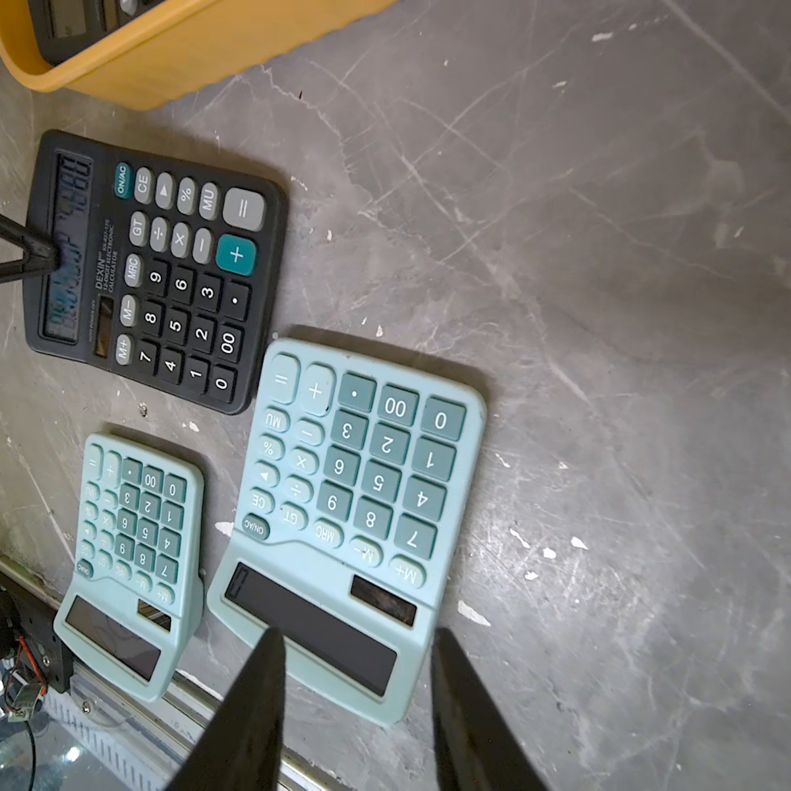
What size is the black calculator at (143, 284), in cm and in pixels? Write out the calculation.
True span ≈ 12.7 cm
Edges: (123, 376), (173, 158)
Apparent span = sqrt((173 - 123)^2 + (376 - 158)^2) = 224 px
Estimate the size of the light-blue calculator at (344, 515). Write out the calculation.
True span ≈ 14.9 cm
Edges: (304, 683), (382, 361)
Apparent span = sqrt((382 - 304)^2 + (683 - 361)^2) = 331 px
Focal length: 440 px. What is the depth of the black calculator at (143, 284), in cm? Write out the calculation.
Depth = focal length * true span / apparent span = 440 * 12.7 / 224 = 24.9 cm
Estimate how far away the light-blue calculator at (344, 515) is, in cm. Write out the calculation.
Depth = focal length * true span / apparent span = 440 * 14.9 / 331 = 19.8 cm
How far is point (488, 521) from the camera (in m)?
0.208
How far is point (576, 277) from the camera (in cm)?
17.8
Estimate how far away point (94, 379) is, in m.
0.344
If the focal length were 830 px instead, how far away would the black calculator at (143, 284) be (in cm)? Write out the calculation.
Depth = focal length * true span / apparent span = 830 * 12.7 / 224 = 47.1 cm
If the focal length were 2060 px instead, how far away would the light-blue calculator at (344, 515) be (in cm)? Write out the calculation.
Depth = focal length * true span / apparent span = 2060 * 14.9 / 331 = 92.7 cm
